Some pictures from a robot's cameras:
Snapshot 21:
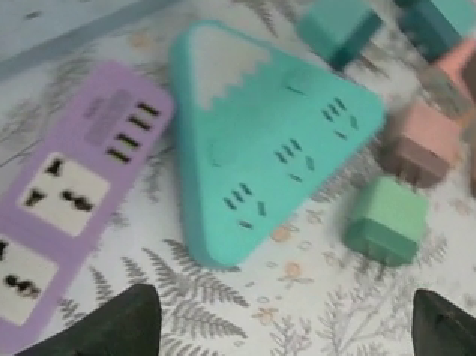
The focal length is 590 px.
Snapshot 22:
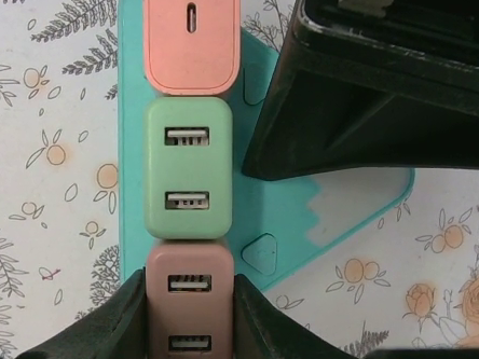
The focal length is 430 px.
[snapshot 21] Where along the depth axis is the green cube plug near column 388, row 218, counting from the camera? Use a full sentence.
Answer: The estimated depth of the green cube plug near column 388, row 218 from the camera is 362 mm.
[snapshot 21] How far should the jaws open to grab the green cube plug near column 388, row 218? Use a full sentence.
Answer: To grasp the green cube plug near column 388, row 218, the gripper must open about 51 mm.
